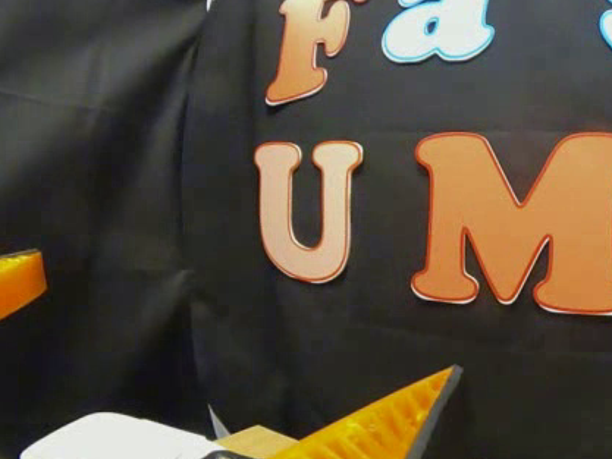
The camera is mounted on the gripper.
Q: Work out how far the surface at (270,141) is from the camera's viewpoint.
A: About 1061 millimetres.
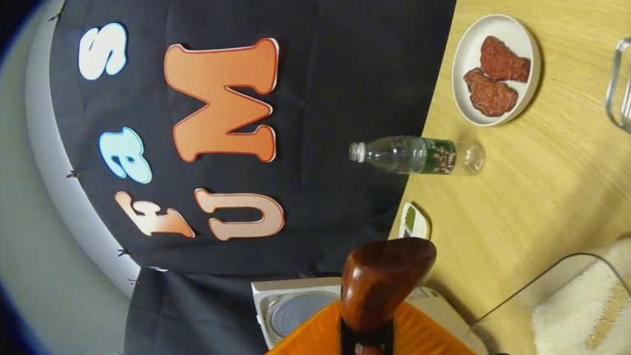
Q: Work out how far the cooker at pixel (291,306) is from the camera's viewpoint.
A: About 468 millimetres.
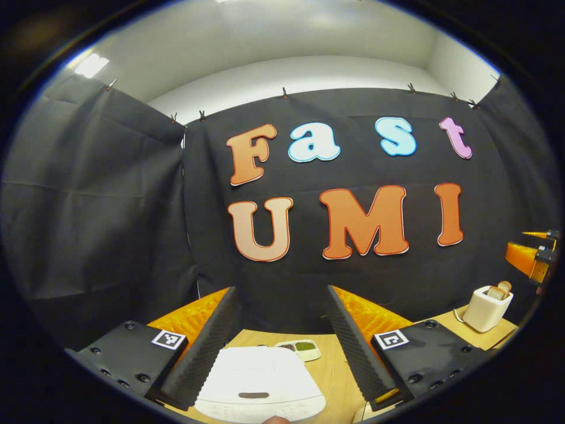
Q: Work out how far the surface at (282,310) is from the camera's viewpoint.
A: About 776 millimetres.
